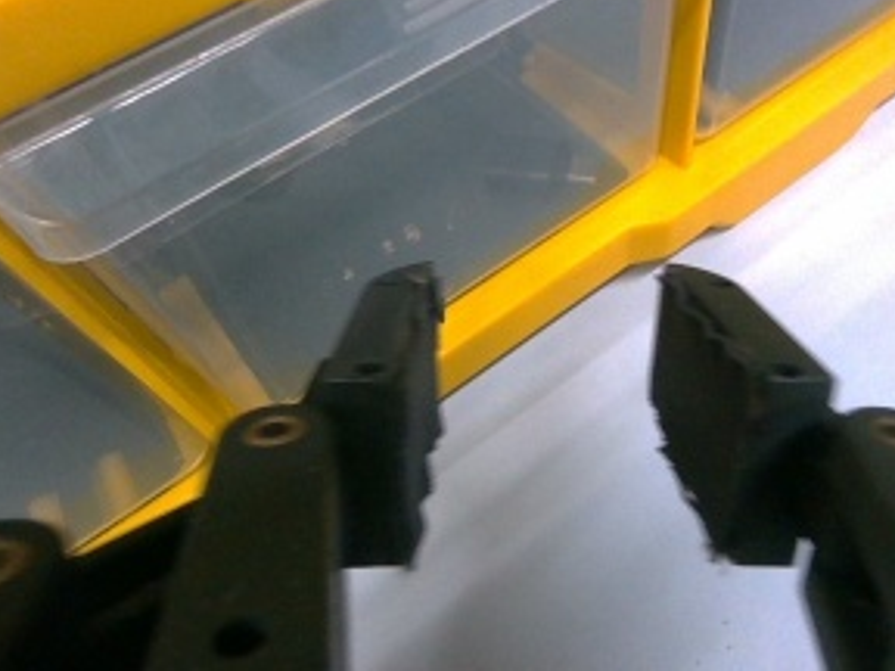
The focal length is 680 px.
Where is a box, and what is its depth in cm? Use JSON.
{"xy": [390, 119], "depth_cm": 10.3}
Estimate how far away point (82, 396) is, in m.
0.10
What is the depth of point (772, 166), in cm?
16.9
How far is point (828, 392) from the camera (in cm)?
7.2
